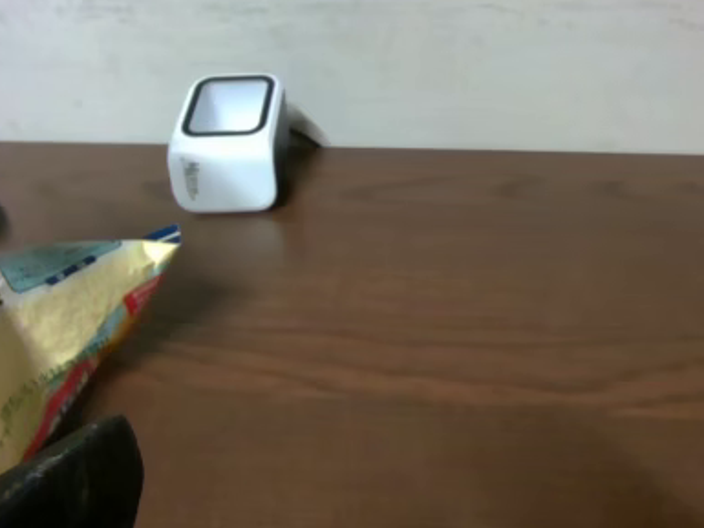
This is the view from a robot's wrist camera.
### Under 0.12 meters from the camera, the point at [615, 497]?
nope

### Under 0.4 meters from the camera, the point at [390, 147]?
nope

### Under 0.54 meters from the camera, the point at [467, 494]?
yep

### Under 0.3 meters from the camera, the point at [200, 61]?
nope

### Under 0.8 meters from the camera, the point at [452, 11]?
yep

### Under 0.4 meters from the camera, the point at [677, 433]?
yep

